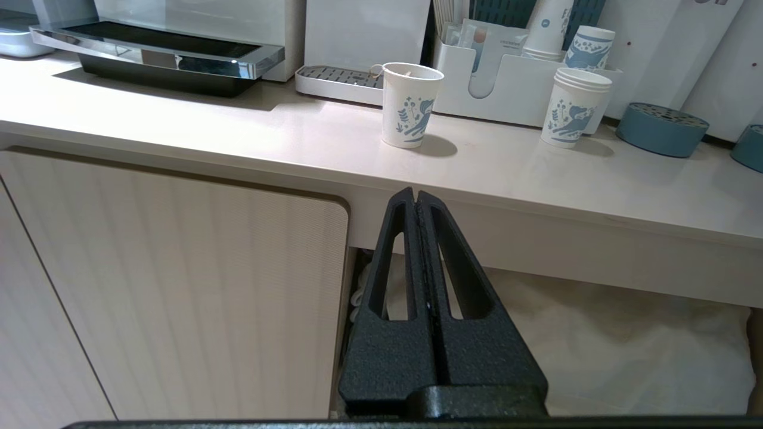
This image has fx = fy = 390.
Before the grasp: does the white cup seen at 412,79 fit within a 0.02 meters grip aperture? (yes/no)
No
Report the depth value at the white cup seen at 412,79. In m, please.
0.434
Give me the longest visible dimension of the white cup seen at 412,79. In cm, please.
10.7
